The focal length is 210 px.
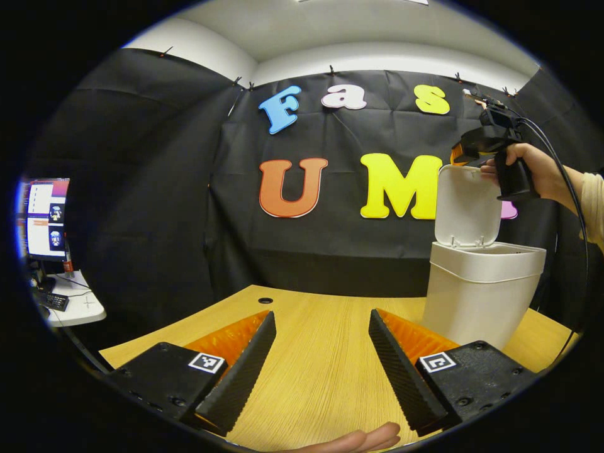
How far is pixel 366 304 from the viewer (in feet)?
1.949

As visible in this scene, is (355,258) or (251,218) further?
(251,218)

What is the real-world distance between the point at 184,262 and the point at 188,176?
0.422 metres

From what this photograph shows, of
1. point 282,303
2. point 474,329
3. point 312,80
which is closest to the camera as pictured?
point 474,329

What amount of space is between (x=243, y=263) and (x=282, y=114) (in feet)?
2.728

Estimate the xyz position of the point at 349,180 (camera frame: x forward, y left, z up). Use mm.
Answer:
(764, -185, 207)

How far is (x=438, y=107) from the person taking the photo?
63.5 centimetres

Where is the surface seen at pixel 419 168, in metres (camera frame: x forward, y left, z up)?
(0.666, -0.454, 0.268)

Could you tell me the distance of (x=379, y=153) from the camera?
72.1cm

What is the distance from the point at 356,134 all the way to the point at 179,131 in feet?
2.575

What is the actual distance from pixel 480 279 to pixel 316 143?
0.831 meters

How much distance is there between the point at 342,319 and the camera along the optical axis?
0.494 meters

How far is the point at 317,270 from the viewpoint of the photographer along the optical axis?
75.8 centimetres

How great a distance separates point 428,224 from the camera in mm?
643

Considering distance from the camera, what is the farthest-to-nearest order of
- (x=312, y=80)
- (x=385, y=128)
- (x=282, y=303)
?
1. (x=312, y=80)
2. (x=385, y=128)
3. (x=282, y=303)

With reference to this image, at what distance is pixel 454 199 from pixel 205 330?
0.664 meters

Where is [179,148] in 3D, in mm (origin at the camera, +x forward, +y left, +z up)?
(701, 546, 382)

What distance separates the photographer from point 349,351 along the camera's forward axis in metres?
0.340

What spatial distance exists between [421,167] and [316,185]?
439 millimetres

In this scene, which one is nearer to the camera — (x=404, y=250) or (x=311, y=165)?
(x=404, y=250)

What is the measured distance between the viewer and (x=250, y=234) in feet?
2.764

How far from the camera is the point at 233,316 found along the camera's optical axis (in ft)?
1.624
